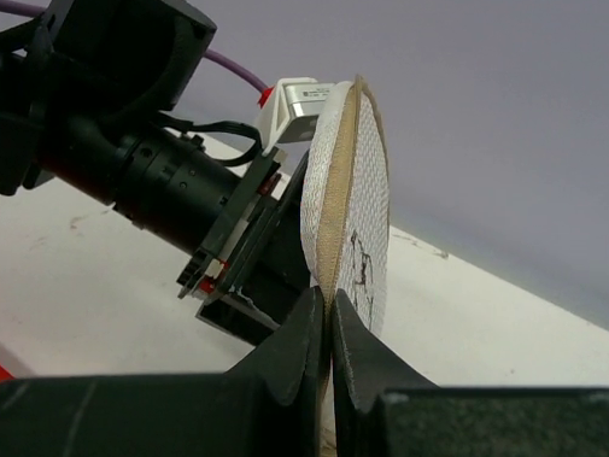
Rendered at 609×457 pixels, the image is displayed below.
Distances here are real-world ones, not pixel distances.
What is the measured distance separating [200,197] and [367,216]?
121 mm

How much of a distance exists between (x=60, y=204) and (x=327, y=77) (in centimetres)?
34.5

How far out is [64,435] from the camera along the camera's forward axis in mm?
32

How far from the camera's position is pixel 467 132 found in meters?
0.52

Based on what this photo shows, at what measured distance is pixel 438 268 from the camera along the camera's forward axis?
535 millimetres

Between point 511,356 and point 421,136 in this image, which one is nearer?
point 511,356

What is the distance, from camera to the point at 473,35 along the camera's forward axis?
18.19 inches

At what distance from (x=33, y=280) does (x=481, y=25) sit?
1.638 feet

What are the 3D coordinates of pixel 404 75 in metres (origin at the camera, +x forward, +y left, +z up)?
(0.524, -0.112, 0.171)

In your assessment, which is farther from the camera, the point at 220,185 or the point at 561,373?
the point at 561,373

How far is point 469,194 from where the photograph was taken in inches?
21.69

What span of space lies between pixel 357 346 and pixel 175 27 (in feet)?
0.59

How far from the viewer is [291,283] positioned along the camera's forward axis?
24.5 centimetres

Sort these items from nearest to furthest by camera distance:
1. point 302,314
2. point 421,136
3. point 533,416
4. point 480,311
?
point 533,416 < point 302,314 < point 480,311 < point 421,136

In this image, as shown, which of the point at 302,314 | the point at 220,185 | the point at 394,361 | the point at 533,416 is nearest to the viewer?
the point at 533,416

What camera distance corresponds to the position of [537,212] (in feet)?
1.69

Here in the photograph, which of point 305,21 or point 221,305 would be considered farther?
point 305,21

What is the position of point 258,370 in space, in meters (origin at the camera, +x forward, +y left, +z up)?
(0.085, 0.008, -0.025)

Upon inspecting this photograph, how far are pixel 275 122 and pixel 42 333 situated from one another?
29.3 centimetres

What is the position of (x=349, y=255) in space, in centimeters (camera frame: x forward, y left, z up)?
(14.3, -1.4, -0.8)

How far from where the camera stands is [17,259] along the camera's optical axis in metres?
0.48

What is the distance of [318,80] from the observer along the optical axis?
23.26 inches

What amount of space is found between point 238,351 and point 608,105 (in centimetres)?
40.9
